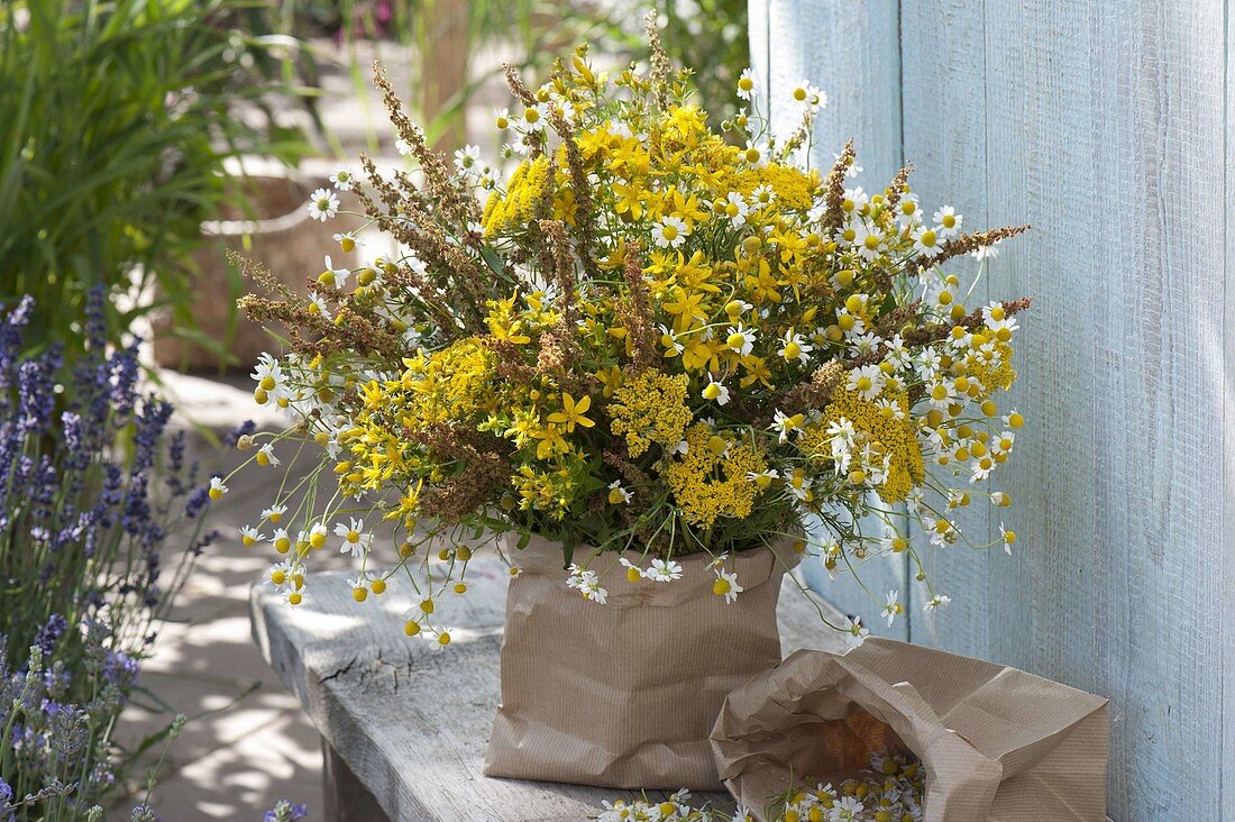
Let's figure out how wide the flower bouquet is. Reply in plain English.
Approximately 48.2 centimeters.
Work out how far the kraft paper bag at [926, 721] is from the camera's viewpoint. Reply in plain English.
115.2 centimeters from the camera.
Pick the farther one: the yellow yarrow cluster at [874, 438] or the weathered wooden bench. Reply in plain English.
The farther one is the weathered wooden bench.
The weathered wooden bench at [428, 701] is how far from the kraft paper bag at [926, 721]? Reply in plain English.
About 41.9 centimeters.
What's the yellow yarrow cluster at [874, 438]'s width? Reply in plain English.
Something like 6.5 centimeters.
